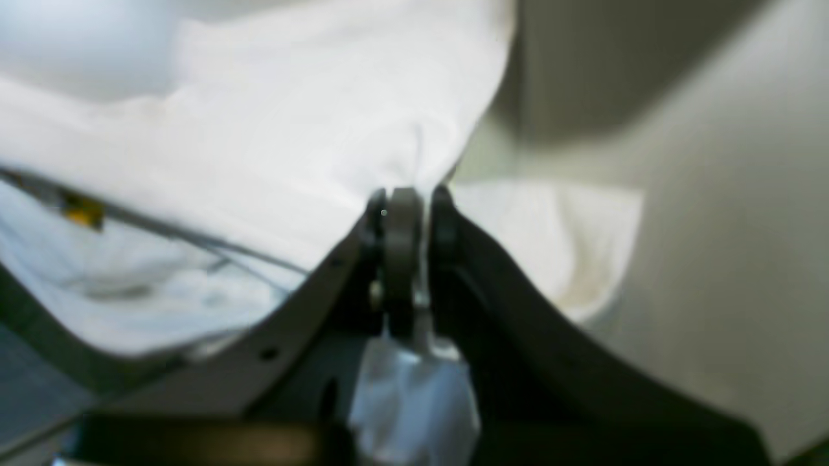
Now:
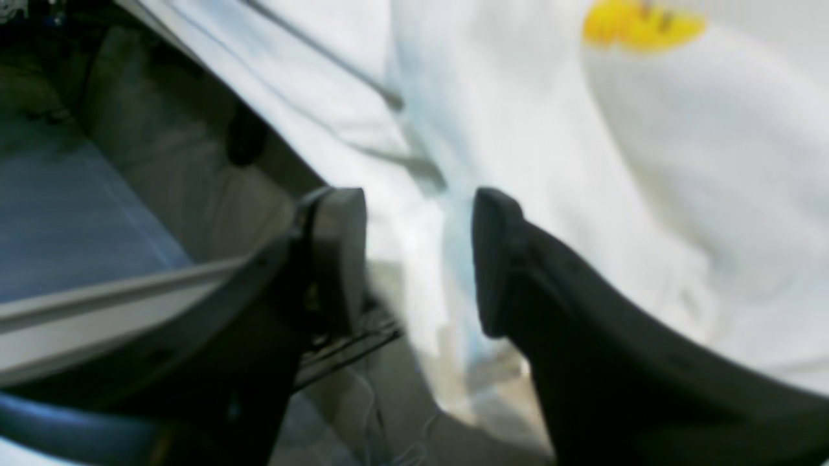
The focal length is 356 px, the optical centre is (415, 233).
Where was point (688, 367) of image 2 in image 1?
on the gripper
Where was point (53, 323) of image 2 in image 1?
out of view
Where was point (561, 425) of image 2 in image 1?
on the gripper
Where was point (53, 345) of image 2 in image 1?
out of view
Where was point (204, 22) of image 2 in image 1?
out of view
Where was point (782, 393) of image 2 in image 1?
on the gripper
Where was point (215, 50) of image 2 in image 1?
out of view
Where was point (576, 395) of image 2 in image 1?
on the gripper
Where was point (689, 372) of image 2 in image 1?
on the gripper
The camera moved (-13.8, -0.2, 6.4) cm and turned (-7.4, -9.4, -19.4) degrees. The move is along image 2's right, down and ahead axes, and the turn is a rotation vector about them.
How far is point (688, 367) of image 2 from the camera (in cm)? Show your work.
Same point in image 1: it moves with the camera, so can't triangulate
Estimated depth ≈ 5.1 cm
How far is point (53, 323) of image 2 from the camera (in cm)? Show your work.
Same point in image 1: out of view, so can't triangulate
Estimated depth ≈ 18.5 cm
